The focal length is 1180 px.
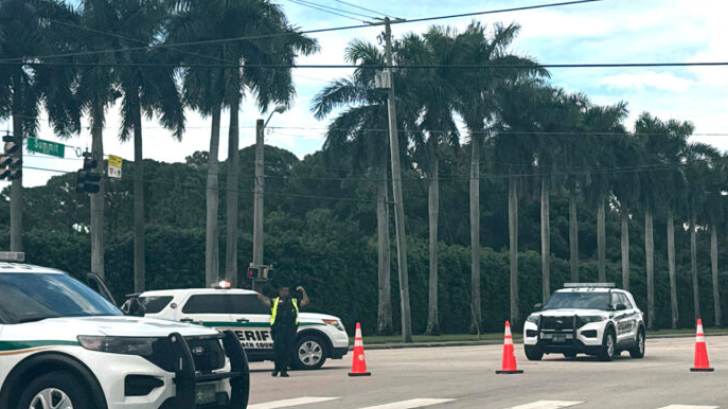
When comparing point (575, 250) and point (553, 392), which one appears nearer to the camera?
point (553, 392)

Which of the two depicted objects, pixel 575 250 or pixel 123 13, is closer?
pixel 123 13

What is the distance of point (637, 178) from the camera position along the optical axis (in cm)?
7570

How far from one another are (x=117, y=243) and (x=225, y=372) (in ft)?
128

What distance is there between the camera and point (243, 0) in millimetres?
48229

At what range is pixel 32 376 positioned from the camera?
10159 millimetres

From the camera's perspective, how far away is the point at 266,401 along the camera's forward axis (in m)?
15.9

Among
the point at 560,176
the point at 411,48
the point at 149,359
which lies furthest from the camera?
the point at 560,176

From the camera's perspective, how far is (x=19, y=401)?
10177 millimetres

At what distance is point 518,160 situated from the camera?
6339cm

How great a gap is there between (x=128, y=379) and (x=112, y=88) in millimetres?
39254

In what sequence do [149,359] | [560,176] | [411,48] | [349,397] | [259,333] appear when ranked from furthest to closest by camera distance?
[560,176] → [411,48] → [259,333] → [349,397] → [149,359]

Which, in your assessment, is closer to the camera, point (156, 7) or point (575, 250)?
point (156, 7)

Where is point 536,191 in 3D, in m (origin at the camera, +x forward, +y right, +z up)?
(65.67, 9.68, 0.74)

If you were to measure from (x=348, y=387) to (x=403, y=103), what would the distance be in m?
37.3

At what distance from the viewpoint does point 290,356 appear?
72.8ft

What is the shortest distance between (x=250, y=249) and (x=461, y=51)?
1397 centimetres

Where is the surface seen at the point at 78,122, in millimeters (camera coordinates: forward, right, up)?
(49003, -11820, 3412)

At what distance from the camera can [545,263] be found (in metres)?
66.7

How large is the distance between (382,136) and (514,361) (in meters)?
34.0

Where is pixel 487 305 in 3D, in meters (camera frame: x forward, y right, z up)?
(67.64, 7.13, -5.81)

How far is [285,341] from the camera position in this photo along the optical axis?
70.8ft

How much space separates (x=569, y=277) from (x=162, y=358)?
223ft
